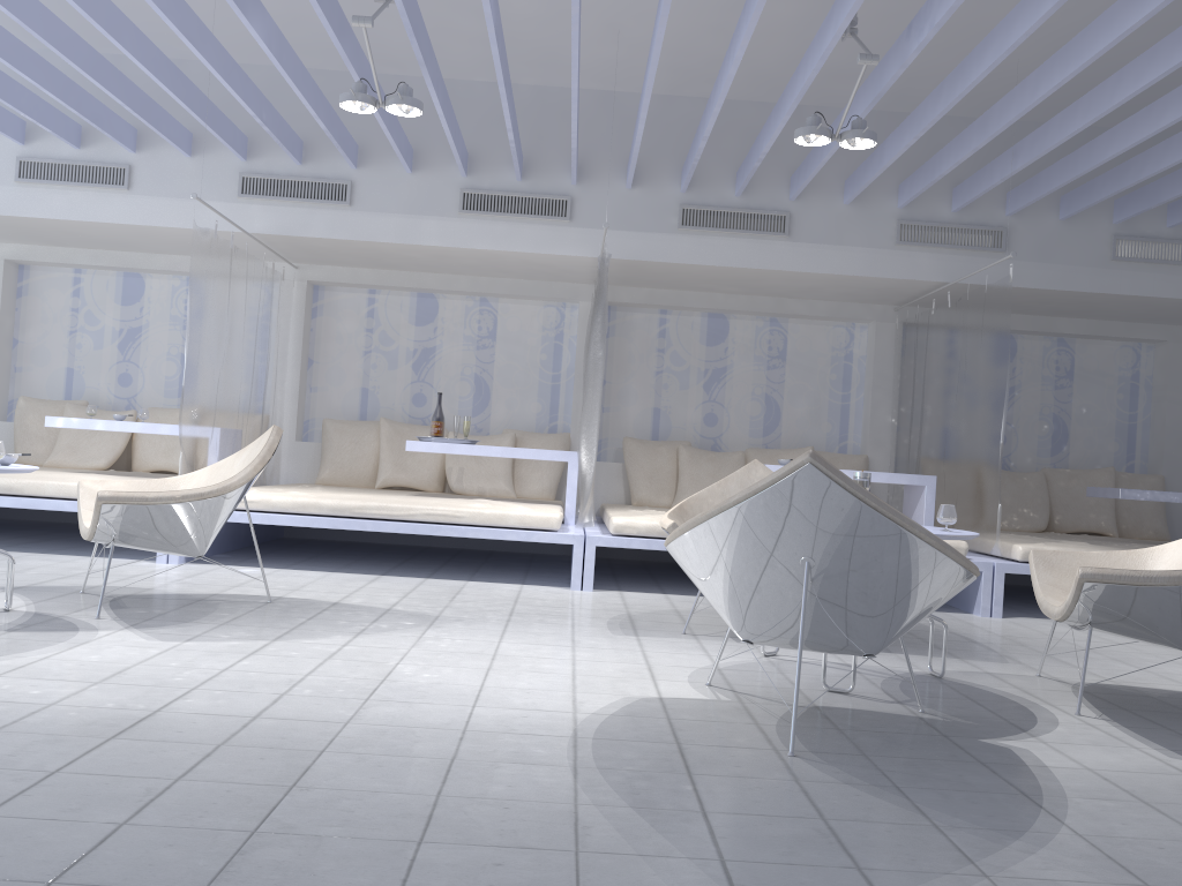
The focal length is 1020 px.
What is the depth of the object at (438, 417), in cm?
650.4
